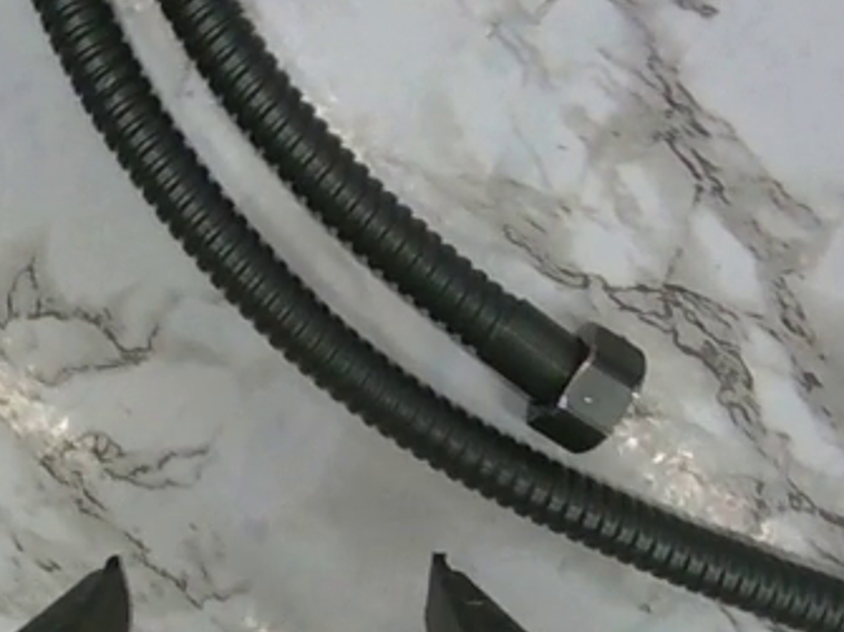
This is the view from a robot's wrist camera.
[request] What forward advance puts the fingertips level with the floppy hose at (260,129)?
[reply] 3.4 in.
